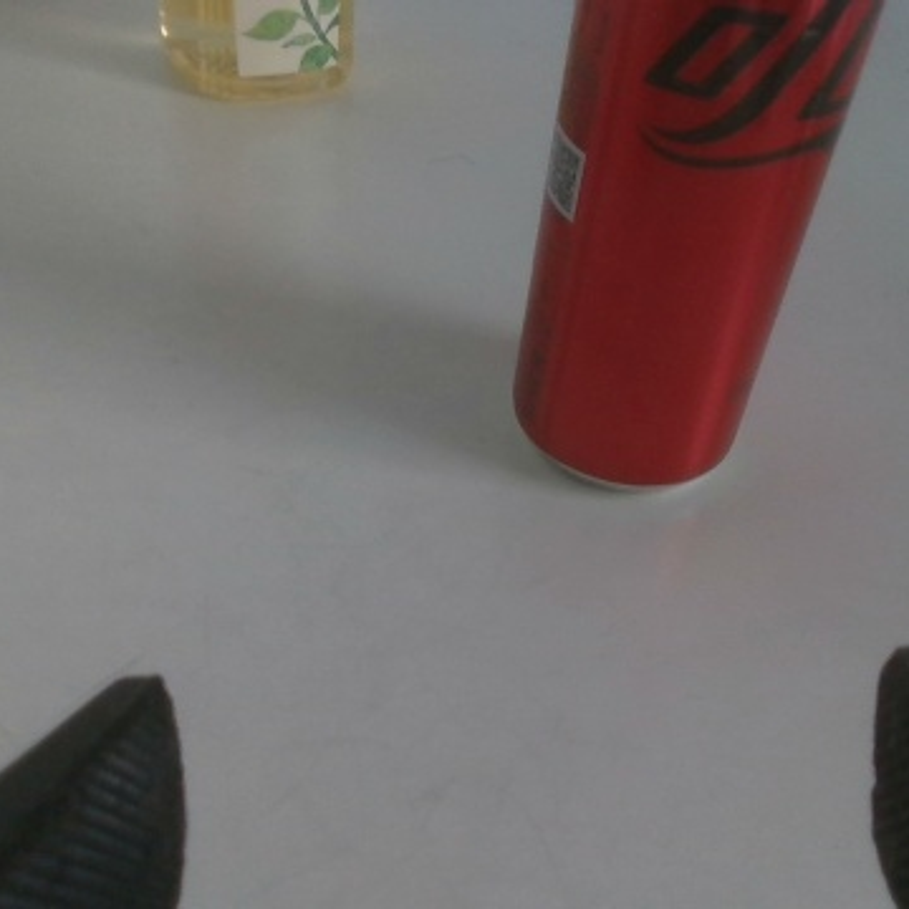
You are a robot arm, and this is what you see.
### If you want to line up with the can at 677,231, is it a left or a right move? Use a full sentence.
In the photo, the can at 677,231 is found to the right of the gripper.

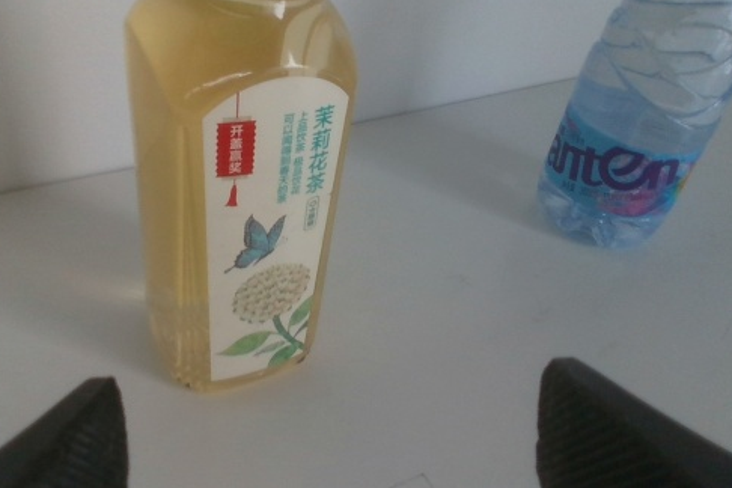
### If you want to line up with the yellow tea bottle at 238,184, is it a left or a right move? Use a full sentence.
In the photo, the yellow tea bottle at 238,184 is found to the left of the gripper.

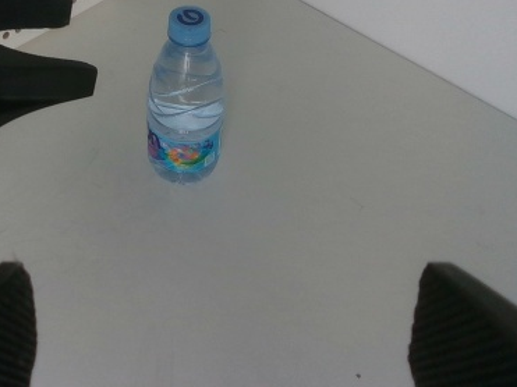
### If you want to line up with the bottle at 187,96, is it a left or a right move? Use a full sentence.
In the photo, the bottle at 187,96 is found to the left of the gripper.

